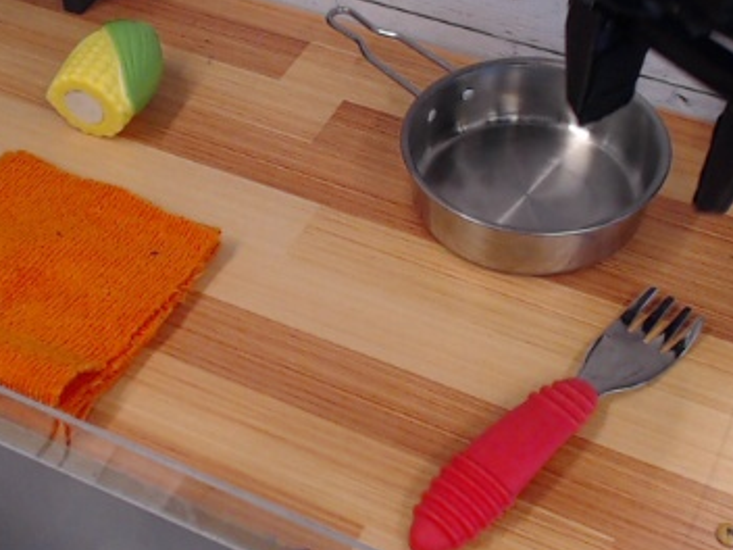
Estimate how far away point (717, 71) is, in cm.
38.1
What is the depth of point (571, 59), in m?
0.420
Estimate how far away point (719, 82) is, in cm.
38.2
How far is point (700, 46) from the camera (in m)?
0.385
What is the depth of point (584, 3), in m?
0.402
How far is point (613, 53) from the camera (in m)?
0.418
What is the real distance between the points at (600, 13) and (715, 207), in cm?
7.0
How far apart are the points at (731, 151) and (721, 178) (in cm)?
1.2
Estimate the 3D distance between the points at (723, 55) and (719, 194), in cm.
4.3
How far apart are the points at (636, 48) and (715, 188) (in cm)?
6.1
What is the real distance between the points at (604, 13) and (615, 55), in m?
0.024
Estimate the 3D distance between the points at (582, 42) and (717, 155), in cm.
5.9
